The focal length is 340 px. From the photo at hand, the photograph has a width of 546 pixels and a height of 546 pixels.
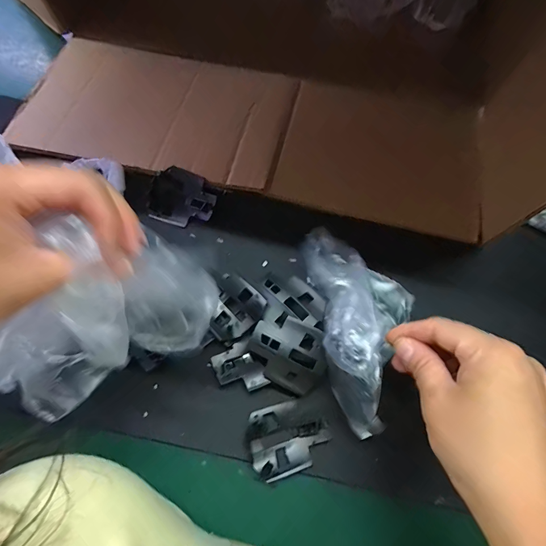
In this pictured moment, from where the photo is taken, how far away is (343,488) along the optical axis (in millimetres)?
274

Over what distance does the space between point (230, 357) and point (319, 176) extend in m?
0.24

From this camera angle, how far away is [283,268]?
12.55 inches

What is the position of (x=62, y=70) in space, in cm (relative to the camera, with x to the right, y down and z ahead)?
(-25.0, -24.0, 40.2)

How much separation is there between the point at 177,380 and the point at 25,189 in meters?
0.19

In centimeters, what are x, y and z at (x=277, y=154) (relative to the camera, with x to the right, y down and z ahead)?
(0.4, -12.2, 34.6)

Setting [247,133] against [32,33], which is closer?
[247,133]

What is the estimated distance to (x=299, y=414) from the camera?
0.913 feet

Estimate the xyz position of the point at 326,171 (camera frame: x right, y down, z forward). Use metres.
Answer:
(0.064, -0.122, 0.404)

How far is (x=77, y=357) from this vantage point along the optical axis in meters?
0.20

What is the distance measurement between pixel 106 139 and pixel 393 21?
0.38 metres

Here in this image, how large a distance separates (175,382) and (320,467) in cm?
14.0

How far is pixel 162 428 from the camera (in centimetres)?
28.1

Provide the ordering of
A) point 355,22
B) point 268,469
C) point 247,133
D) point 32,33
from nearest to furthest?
point 268,469, point 247,133, point 355,22, point 32,33

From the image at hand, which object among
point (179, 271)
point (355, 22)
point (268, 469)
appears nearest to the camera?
point (179, 271)

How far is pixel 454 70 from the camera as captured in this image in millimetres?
378

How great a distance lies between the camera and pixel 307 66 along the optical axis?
0.43m

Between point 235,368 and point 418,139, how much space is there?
0.34m

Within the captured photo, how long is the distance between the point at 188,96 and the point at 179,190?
0.13 metres

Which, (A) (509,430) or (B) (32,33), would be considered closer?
(A) (509,430)

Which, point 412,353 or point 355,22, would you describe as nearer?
point 412,353

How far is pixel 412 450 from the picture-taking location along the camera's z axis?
10.62 inches

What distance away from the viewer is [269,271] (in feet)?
1.04
